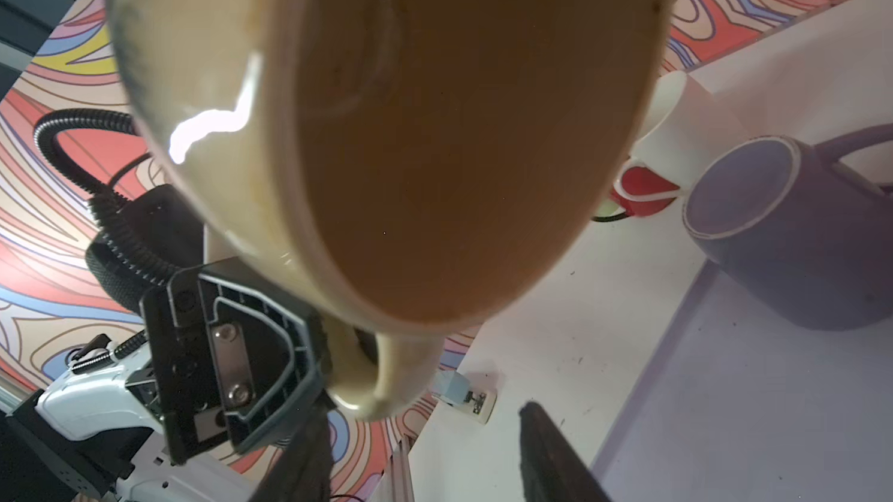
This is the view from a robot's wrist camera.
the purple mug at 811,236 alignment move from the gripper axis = right: 22 centimetres / down: 3 centimetres
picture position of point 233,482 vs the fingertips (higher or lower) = lower
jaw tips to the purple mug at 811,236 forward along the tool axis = 12 centimetres
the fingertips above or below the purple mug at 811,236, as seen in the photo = below
